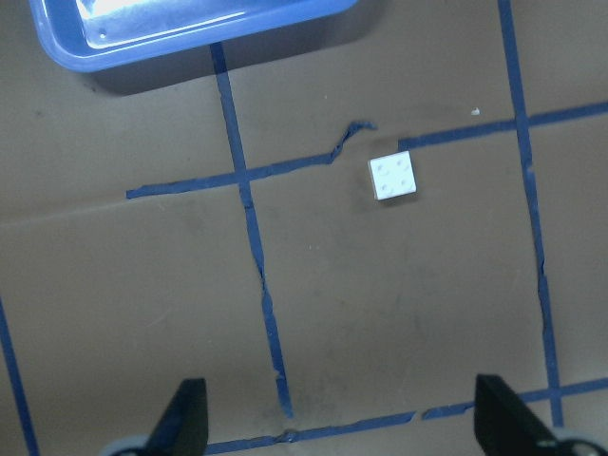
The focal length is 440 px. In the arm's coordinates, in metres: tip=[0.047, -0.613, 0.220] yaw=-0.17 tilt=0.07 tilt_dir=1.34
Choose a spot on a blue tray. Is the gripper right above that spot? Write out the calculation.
Blue tray: at (89, 35)
Where the gripper would land: (319, 283)
Offset right in the picture ≈ -0.186 m
Offset up in the picture ≈ 0.214 m
Picture right, in the arm's axes = (cos(yaw), sin(yaw)) = (cos(-0.17), sin(-0.17)) = (0.986, -0.169)
Picture up, in the arm's axes = (-sin(yaw), cos(yaw)) = (0.169, 0.986)
Move = offset right × picture right + offset up × picture up = -0.186 × (0.986, -0.169) + 0.214 × (0.169, 0.986) = (-0.147, 0.242) m
New position = tip + move = (0.047, -0.613) + (-0.147, 0.242) = (-0.100, -0.371) m
Length of the move = √((-0.147)² + 0.242²) = 0.283 m
Lined up (within 0.02 m)? 0.283 ≥ 0.02, so no
